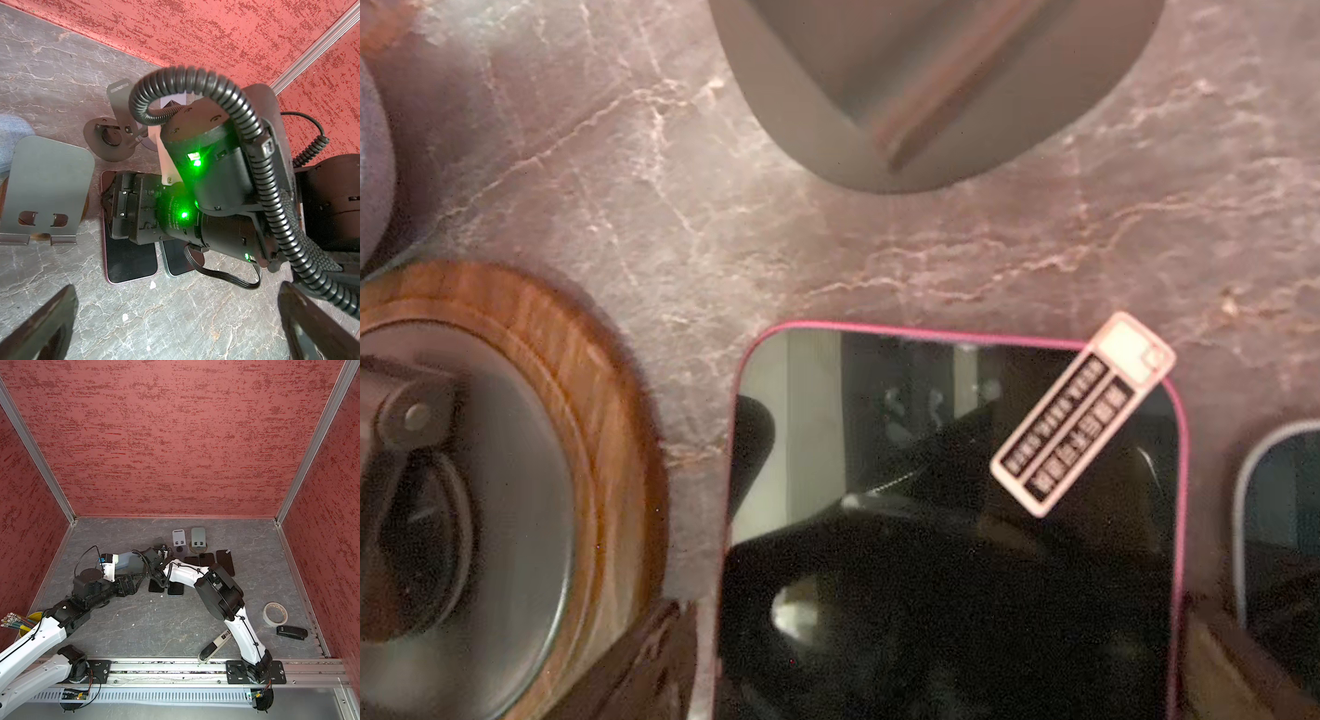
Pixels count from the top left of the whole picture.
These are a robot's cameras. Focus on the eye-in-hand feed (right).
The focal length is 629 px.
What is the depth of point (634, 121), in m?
0.123
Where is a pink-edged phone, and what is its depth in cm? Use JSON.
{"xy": [947, 586], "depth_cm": 9.9}
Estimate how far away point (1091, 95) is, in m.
0.106
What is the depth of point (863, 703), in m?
0.101
